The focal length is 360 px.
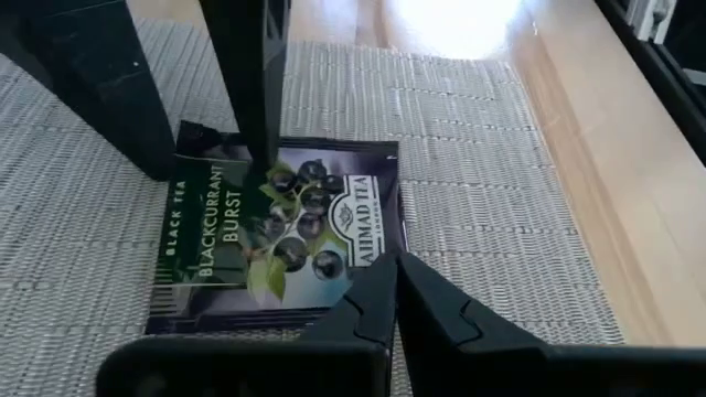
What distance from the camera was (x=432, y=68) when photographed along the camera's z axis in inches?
7.20

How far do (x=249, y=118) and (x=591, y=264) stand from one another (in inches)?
5.11

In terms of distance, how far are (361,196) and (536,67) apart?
0.15 m

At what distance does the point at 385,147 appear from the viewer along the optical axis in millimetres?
144

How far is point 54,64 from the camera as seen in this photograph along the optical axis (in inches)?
3.35

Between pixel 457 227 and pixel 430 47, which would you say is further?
pixel 430 47

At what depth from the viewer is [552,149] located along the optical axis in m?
0.16

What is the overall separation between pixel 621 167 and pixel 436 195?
0.330 ft

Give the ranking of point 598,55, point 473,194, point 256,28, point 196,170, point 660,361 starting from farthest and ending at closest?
point 598,55
point 473,194
point 196,170
point 256,28
point 660,361

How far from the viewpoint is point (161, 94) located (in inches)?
5.55

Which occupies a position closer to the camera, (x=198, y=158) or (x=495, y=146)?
(x=198, y=158)

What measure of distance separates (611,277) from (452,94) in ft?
0.34

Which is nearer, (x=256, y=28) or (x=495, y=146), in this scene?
(x=256, y=28)

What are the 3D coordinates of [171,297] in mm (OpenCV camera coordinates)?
(-50, 25, 96)

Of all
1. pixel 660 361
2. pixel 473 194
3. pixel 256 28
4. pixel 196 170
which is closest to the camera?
pixel 660 361

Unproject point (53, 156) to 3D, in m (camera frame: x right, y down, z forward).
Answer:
(-0.101, -0.016, 0.118)

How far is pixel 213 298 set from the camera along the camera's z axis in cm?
9.5

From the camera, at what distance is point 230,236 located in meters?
0.10

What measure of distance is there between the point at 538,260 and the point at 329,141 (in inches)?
3.48

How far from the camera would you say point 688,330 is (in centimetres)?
12.4

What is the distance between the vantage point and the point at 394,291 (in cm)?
7.7

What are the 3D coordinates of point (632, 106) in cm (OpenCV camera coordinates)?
(15.6, -5.4, 19.9)

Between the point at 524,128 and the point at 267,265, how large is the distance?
5.37 inches
